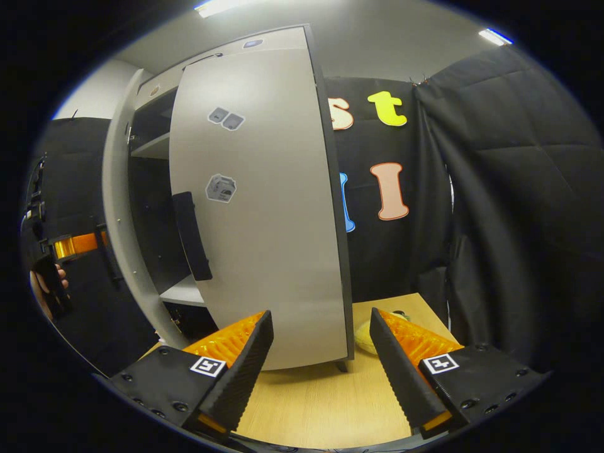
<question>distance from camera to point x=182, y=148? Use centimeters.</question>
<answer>around 26.1 centimeters</answer>
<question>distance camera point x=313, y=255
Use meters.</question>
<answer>around 0.321 meters</answer>
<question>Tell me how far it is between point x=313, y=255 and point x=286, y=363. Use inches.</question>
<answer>around 12.7 inches</answer>
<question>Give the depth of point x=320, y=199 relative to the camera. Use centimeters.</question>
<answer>around 30.3 centimeters</answer>
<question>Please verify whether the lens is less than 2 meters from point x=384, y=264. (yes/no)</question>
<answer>yes</answer>
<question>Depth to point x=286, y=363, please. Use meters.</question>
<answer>around 0.364 meters</answer>
